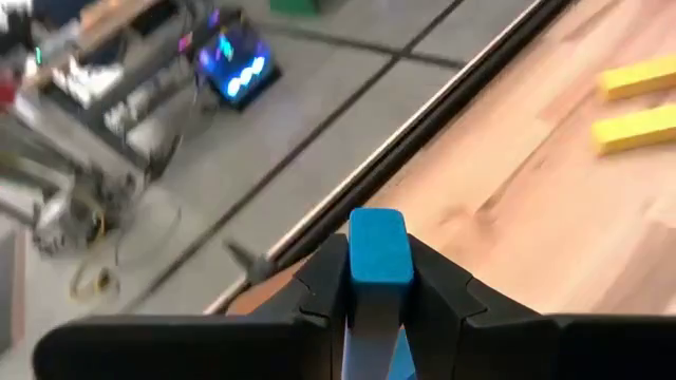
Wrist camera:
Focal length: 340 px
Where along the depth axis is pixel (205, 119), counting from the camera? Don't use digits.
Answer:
Two hundred seventy-two centimetres
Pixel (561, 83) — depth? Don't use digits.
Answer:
Thirty-four centimetres
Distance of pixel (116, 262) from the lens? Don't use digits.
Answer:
Two hundred six centimetres
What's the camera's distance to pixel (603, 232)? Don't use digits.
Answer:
Twenty-four centimetres
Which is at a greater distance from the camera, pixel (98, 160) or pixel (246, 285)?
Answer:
Pixel (98, 160)
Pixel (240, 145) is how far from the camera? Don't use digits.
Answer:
Two hundred twenty-six centimetres
